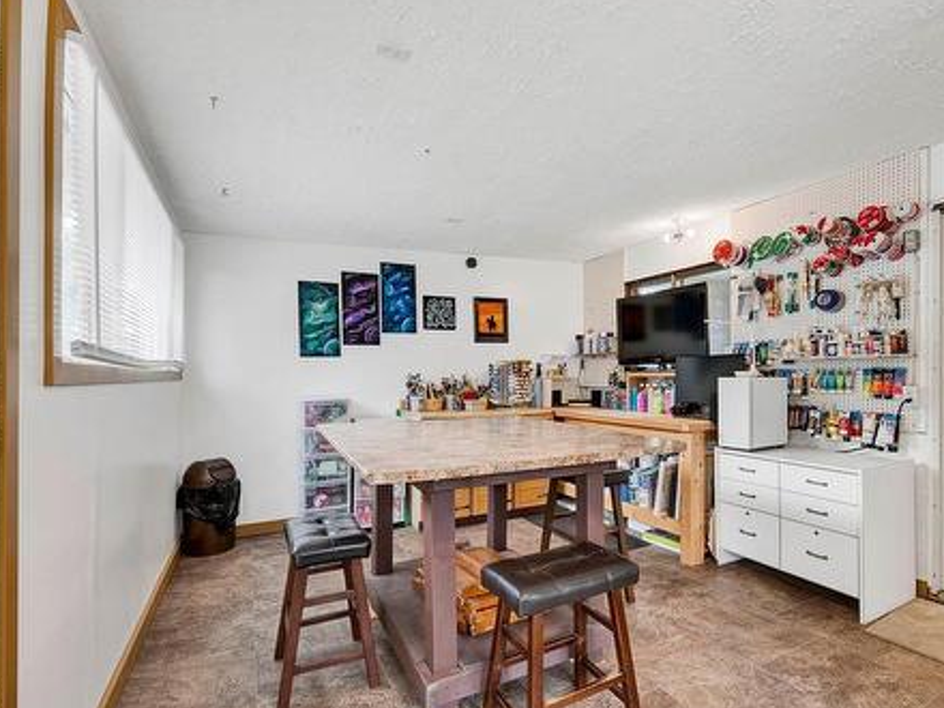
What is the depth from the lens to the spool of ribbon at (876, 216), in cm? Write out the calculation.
Edges: (855, 219), (891, 219)
Real size parallel to the image plane ≈ 19.8 cm
Size in pixels = 891 − 855 = 36 px
Focal length ≈ 540 px
Depth = focal length × real size ÷ size in pixels = 540 × 19.8 ÷ 36 = 297.0 cm
